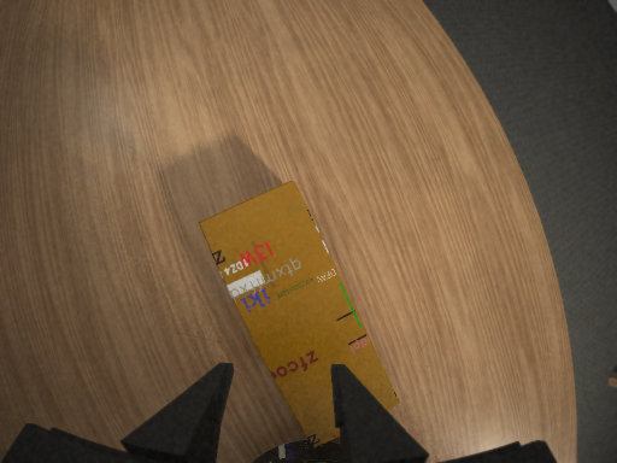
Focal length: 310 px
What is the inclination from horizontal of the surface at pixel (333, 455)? Roughly 90°.
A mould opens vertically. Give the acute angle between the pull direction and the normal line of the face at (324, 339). Roughly 0°.
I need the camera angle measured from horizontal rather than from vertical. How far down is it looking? Roughly 80°.
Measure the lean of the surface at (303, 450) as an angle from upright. Roughly 0°.
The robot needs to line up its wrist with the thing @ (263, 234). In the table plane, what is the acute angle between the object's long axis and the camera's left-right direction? Roughly 64°.
